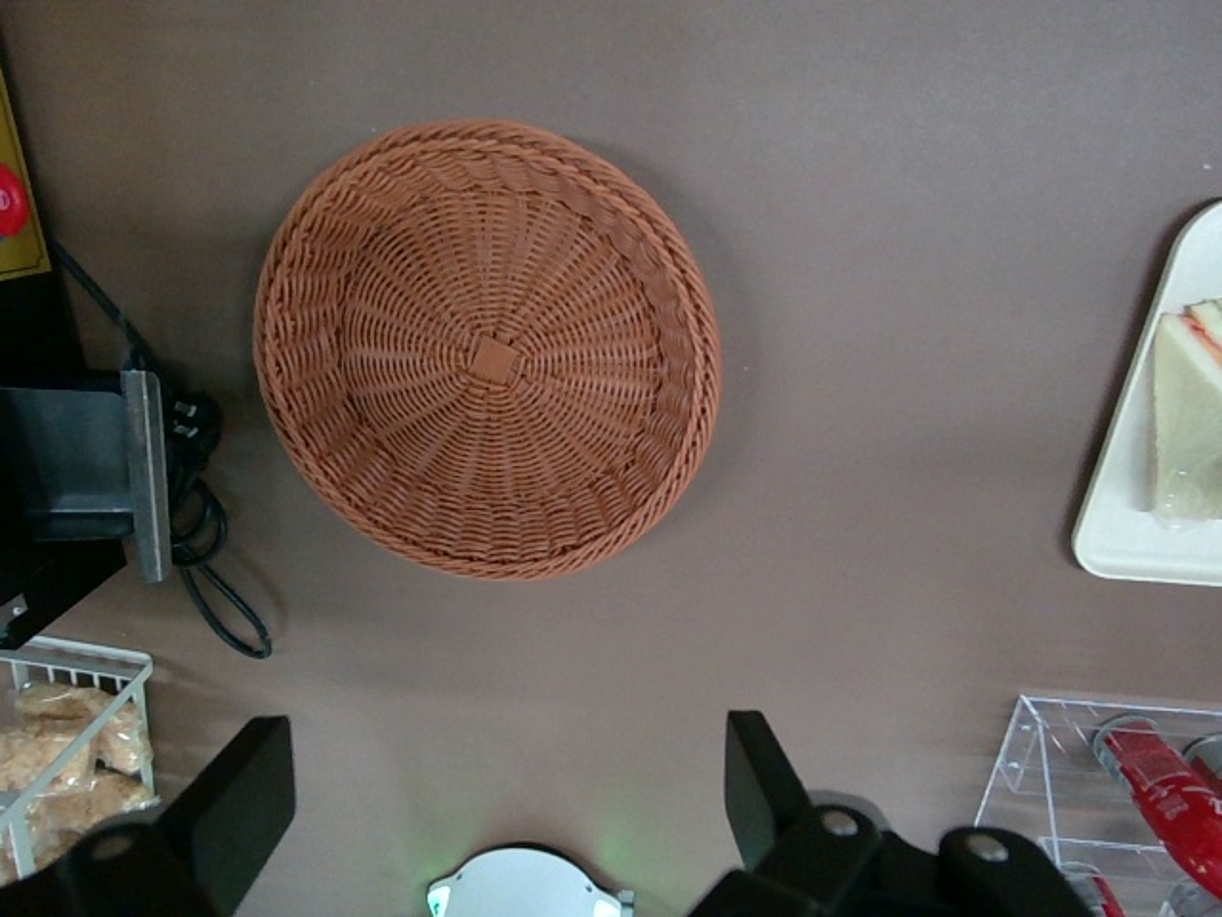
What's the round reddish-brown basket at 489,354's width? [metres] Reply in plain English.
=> About 0.287 metres across.
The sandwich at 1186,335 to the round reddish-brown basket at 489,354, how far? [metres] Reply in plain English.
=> Approximately 0.447 metres.
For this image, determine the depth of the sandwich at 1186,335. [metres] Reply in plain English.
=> About 0.467 metres from the camera.
